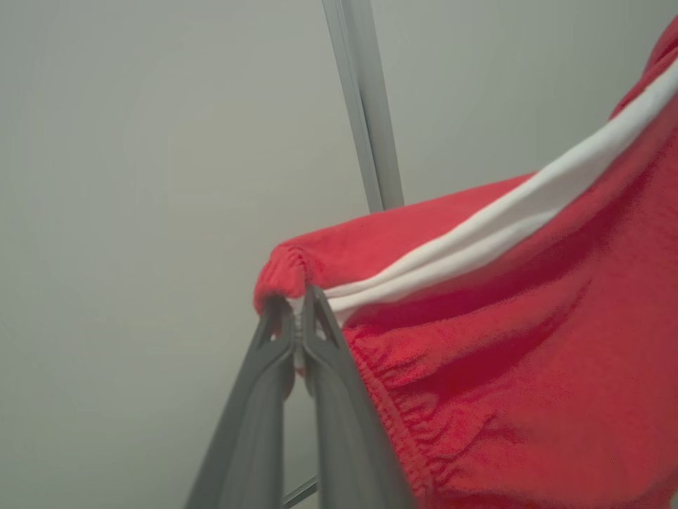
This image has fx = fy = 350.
### Which object lies further away from the lens, the metal post near (x=371, y=106) or the wall near (x=63, y=177)?
The metal post, by depth.

### Guess how far pixel (x=193, y=64) is from the lens.
It's roughly 35.6 cm from the lens.

### Estimate how far from the lens pixel (x=48, y=230) is.
I'd estimate 31.2 cm.

### Depth estimate for pixel (x=246, y=156), please.
Looks like 40.8 cm.

### Okay, how far behind pixel (x=42, y=176) does pixel (x=268, y=162) sit?
12.3 cm, approximately.

